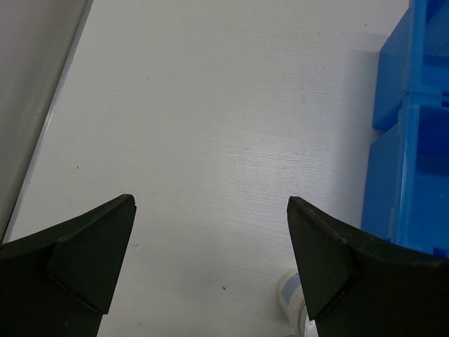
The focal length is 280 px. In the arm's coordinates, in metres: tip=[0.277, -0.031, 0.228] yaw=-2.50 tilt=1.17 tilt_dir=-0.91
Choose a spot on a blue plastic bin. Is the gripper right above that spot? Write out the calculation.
Blue plastic bin: pixel (405, 206)
Spot straight below the gripper: (223, 230)
Gap right in the image ≈ 0.165 m
Gap up in the image ≈ 0.012 m
Image right, in the arm's axes = (cos(yaw), sin(yaw)) = (cos(-2.50), sin(-2.50)) = (-0.801, -0.598)
Image up, in the arm's axes = (-sin(yaw), cos(yaw)) = (0.598, -0.801)
Move = gap right × image right + gap up × image up = 0.165 × (-0.801, -0.598) + 0.012 × (0.598, -0.801) = (-0.125, -0.108) m
Goal = tip + move = (0.277, -0.031) + (-0.125, -0.108) = (0.152, -0.139) m
Length of the move = √((-0.125)² + (-0.108)²) = 0.165 m
Lined up (within 0.02 m)? 0.165 ≥ 0.02, so no
